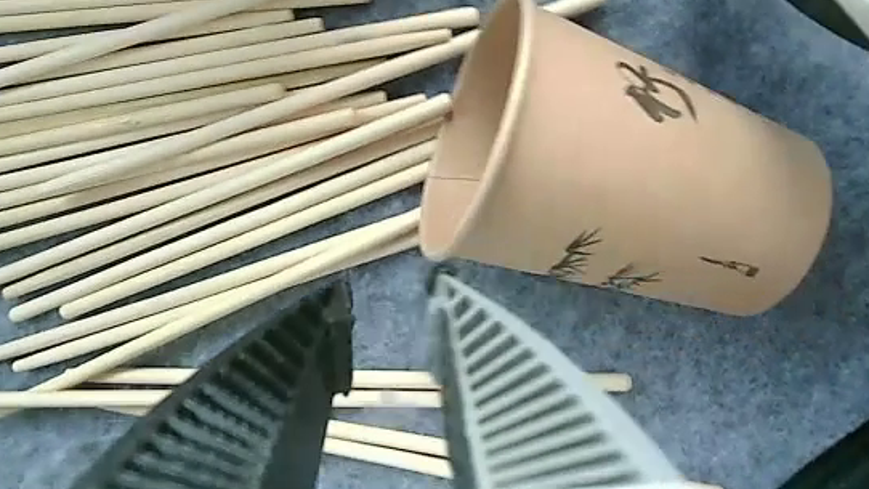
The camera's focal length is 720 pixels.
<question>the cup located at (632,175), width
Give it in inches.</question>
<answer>~2.3 inches</answer>
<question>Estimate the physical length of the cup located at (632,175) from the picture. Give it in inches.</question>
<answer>~4.1 inches</answer>
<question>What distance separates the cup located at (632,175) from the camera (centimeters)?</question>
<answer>~16.8 centimeters</answer>
